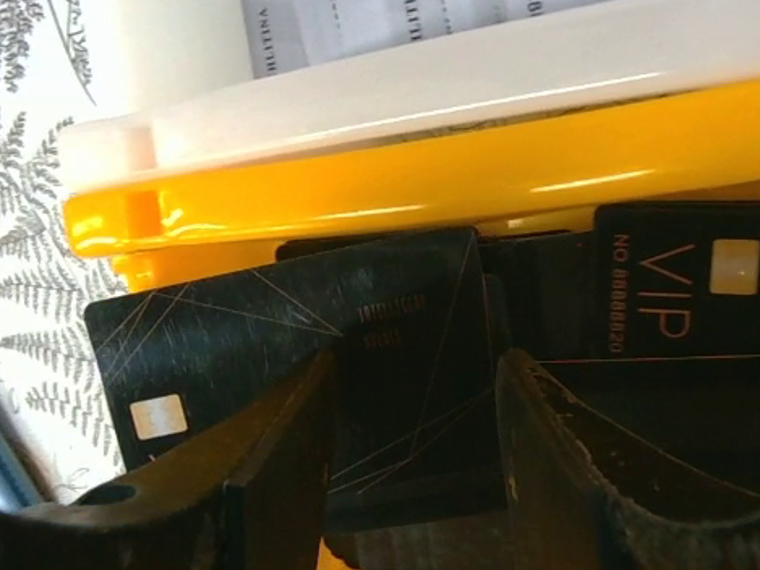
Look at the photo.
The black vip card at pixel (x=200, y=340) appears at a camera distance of 5in.
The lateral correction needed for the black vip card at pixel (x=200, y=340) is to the left.
